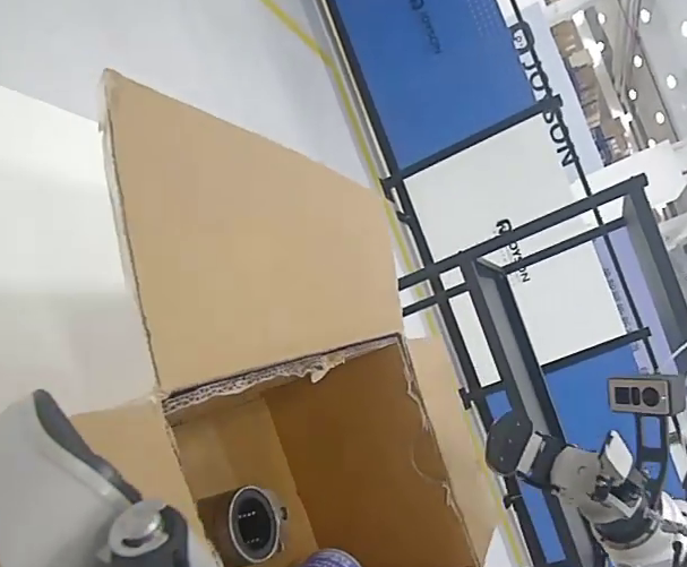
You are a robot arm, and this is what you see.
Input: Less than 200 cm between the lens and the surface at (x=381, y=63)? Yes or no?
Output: no
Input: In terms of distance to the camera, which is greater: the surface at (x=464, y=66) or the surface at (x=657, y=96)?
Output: the surface at (x=657, y=96)
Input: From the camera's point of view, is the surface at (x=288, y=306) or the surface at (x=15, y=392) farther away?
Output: the surface at (x=15, y=392)
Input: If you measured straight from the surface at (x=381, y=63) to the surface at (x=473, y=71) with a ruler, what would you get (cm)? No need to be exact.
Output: 60 cm
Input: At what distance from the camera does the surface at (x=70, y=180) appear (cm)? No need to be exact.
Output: 46 cm
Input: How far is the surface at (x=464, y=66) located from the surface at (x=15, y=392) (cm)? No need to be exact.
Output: 342 cm
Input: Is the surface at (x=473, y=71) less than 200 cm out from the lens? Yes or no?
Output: no
